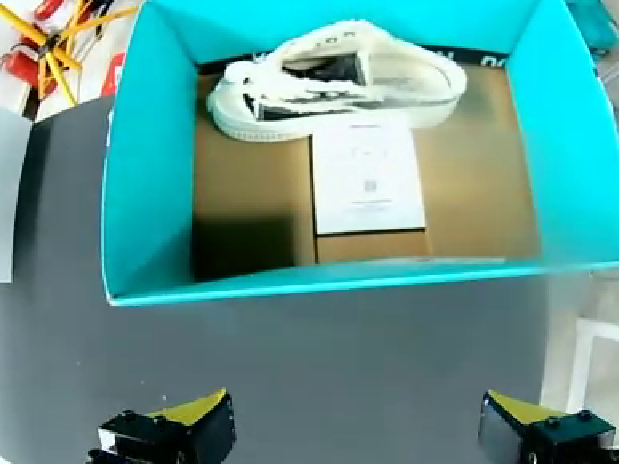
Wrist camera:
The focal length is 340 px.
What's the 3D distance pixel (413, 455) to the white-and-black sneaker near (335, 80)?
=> 408mm
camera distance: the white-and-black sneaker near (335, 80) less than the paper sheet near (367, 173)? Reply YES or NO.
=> YES
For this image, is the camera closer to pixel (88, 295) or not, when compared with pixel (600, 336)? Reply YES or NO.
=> YES
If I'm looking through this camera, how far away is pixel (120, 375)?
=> 368mm
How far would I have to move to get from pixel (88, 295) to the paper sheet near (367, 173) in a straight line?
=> 393mm
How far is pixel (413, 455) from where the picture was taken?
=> 308mm
